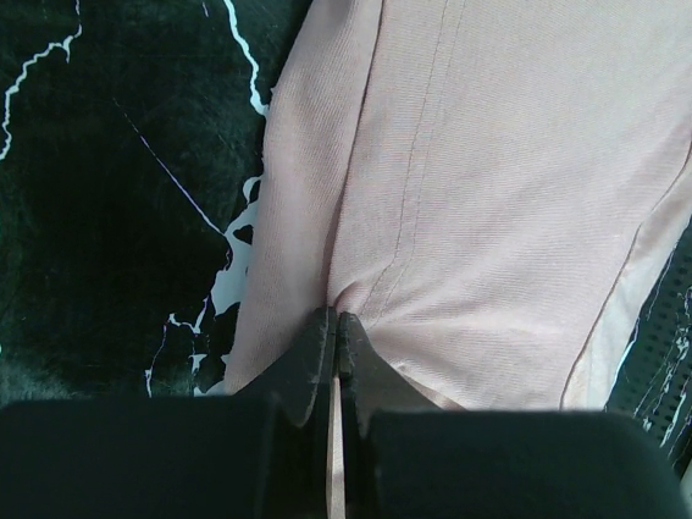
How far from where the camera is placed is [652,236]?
244 mm

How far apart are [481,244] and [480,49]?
0.067 metres

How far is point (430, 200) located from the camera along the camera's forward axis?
0.521 ft

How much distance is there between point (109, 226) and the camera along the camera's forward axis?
0.364ft

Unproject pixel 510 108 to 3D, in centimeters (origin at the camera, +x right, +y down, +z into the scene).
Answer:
(5.7, -5.3, 16.6)

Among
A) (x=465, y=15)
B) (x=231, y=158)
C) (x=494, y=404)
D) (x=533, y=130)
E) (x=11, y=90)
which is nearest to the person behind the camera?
(x=11, y=90)

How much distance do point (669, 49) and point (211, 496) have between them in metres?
0.251

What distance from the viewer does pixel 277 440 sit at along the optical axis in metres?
0.039

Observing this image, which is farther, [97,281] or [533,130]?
[533,130]

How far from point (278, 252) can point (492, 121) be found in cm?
8.8

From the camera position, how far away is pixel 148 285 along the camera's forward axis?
4.73 inches

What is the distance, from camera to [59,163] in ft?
0.333

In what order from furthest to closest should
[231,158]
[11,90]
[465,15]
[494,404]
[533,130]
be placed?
1. [494,404]
2. [533,130]
3. [465,15]
4. [231,158]
5. [11,90]

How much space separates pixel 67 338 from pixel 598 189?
208 mm

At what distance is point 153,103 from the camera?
108 mm

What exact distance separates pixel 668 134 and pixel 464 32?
0.459ft

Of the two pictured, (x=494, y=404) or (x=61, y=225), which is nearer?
(x=61, y=225)

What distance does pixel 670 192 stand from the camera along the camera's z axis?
0.785ft

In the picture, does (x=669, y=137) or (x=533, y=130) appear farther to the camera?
(x=669, y=137)

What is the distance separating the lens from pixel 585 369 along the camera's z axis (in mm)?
250

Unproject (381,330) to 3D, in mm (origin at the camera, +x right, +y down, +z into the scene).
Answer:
(12, 24, 163)

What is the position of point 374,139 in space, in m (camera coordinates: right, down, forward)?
(0.008, -0.035, 0.140)

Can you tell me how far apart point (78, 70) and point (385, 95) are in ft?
0.257
